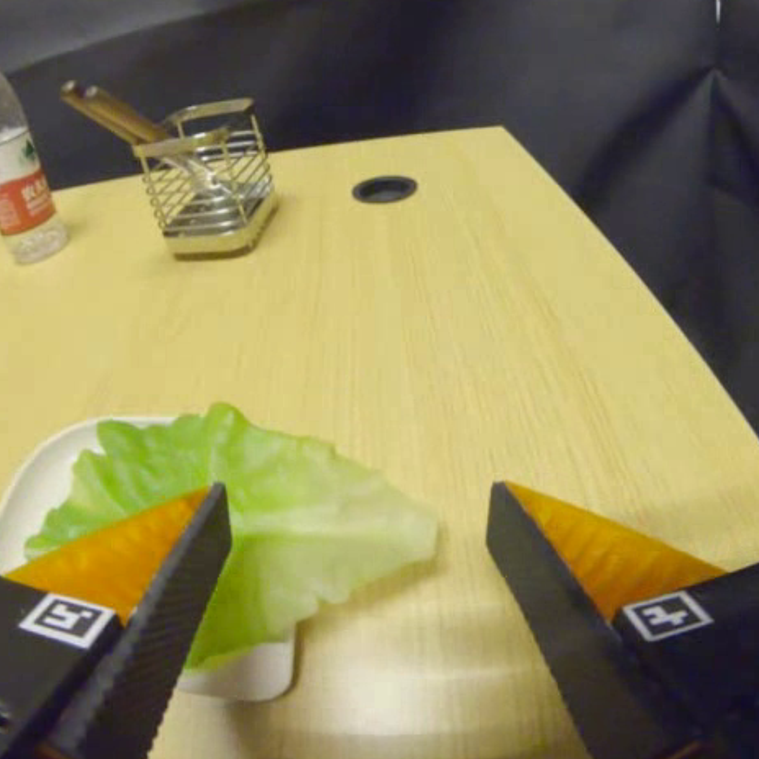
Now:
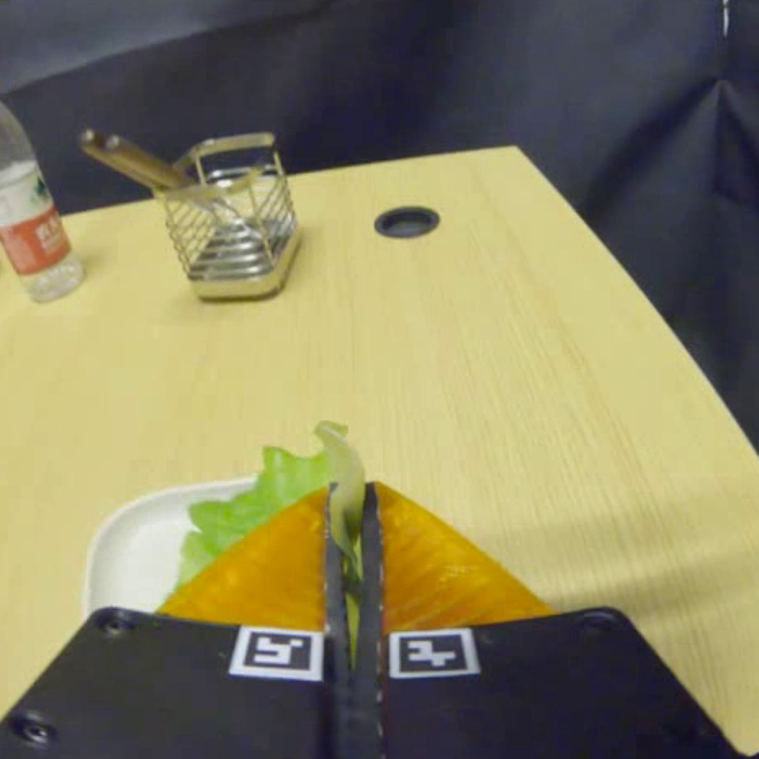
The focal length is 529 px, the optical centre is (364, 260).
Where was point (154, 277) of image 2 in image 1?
[133, 239]
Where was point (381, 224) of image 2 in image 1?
[359, 192]
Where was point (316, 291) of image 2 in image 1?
[288, 250]
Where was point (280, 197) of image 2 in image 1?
[259, 162]
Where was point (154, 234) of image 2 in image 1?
[137, 202]
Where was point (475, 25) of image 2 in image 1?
[465, 11]
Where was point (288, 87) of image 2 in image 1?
[280, 71]
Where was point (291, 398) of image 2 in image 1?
[249, 346]
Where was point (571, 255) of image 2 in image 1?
[548, 220]
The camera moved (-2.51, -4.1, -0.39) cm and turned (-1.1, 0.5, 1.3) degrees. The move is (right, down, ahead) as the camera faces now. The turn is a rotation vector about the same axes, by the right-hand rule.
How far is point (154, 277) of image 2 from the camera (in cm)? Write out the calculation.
Same point in image 1: (133, 239)
Lens distortion: too large to triangulate
Depth by eye: about 44.7 cm
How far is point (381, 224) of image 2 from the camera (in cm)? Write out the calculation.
Same point in image 1: (359, 192)
Lens distortion: too large to triangulate
Depth by eye: about 47.0 cm
